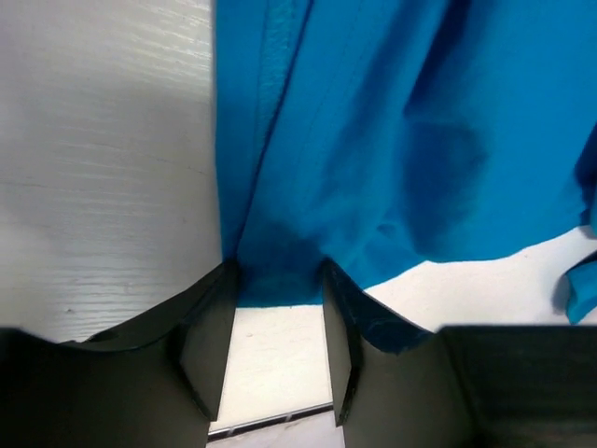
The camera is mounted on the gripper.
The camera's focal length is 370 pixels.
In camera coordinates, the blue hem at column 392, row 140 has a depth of 12.0 centimeters.
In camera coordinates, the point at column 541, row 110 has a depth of 10.7 centimeters.
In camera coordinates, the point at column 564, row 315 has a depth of 43.3 centimeters.
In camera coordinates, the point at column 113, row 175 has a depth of 10.5 centimeters.
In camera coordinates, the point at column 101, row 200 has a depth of 10.9 centimeters.
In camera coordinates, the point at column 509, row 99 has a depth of 10.0 centimeters.
